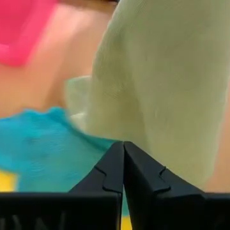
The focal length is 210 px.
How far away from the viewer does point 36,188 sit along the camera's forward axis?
0.946 ft

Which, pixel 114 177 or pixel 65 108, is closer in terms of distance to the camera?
pixel 114 177

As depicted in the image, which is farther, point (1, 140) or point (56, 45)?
point (56, 45)

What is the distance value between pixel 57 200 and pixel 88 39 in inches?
17.54

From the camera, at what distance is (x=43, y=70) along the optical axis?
0.396m

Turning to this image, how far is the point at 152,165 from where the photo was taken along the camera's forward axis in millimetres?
77

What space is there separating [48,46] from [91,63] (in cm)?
10.1

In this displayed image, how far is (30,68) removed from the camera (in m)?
0.397

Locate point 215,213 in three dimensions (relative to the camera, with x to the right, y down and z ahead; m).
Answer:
(0.017, 0.017, 0.036)

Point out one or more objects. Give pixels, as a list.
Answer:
- pale olive towel (166, 90)

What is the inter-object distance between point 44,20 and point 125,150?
424mm

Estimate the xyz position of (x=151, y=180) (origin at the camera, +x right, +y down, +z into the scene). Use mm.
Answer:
(12, 21, 66)

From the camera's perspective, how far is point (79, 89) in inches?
14.75

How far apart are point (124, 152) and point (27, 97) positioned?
325 mm

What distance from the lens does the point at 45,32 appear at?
17.31 inches

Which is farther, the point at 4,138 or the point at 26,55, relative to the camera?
the point at 26,55

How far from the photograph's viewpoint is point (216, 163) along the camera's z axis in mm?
346

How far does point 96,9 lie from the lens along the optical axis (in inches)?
19.11
